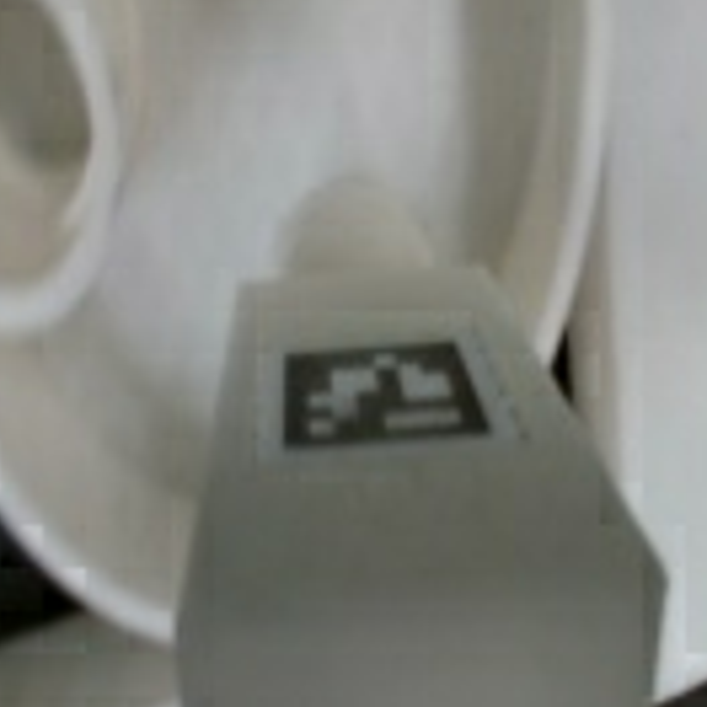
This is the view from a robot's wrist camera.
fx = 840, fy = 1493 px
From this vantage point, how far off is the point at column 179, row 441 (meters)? Roughly 0.149 m.
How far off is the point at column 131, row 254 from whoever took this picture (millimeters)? Roughly 144 mm.
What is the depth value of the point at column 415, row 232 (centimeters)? Roughly 14.5 cm.
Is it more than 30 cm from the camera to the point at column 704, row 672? No.
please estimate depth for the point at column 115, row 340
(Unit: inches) Roughly 5.7 in.
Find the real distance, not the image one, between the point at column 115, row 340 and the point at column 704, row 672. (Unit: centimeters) Roughly 10.4 cm.
